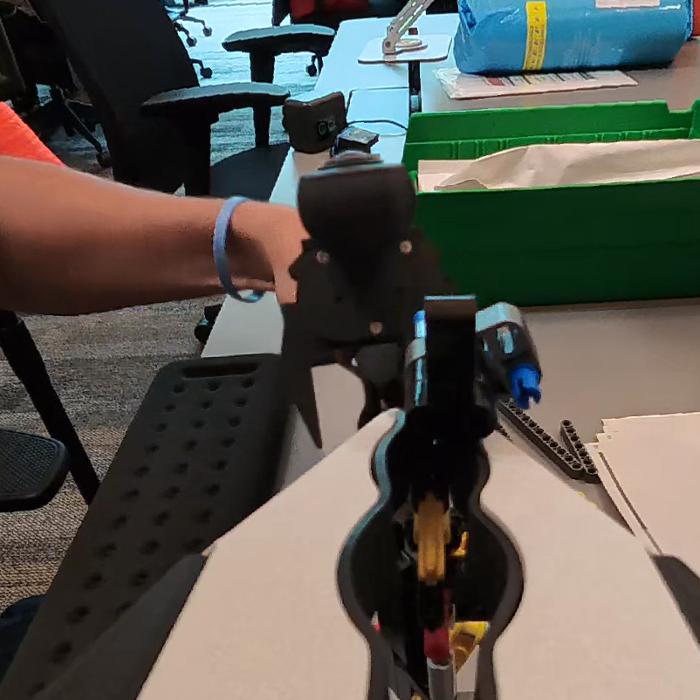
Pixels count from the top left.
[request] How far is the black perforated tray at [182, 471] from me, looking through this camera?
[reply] Approximately 0.431 meters.
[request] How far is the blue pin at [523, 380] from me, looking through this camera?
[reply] Approximately 0.122 meters.
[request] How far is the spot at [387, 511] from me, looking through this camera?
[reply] Approximately 0.103 meters.
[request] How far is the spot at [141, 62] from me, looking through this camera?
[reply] Approximately 1.501 meters.
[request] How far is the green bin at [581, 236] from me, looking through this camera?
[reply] Approximately 0.554 meters.
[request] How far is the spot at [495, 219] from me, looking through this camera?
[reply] Approximately 0.549 meters.
